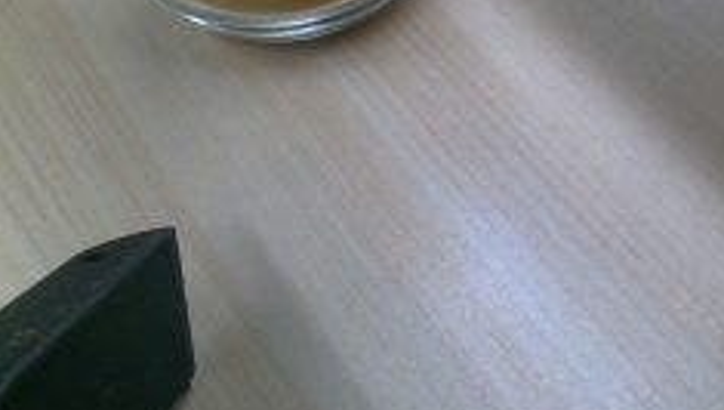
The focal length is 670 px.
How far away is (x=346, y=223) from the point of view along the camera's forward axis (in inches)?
5.86

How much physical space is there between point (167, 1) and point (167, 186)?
4.5 centimetres

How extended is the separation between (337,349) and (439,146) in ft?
0.17

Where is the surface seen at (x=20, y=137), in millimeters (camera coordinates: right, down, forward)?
(-80, -16, 170)

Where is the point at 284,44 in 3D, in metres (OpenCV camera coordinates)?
(-0.019, -0.040, 0.173)

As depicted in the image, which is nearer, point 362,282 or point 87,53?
point 362,282

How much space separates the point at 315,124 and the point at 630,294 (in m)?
0.08

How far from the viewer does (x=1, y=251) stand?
0.16m

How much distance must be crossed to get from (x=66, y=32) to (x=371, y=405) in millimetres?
125

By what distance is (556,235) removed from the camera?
14.1cm

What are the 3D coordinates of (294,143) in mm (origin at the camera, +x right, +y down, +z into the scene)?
(-15, -14, 160)

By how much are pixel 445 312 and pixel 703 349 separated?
0.05m

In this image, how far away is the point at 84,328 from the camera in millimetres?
85

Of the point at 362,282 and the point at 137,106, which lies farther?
the point at 137,106

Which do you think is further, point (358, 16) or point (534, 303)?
point (358, 16)

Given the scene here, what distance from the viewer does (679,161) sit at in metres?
0.14

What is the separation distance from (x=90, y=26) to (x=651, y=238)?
149 mm

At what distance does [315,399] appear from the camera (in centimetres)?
13.3

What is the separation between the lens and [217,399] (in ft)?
0.44

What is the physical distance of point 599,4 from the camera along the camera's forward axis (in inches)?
6.59

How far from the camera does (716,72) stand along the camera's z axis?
154 mm
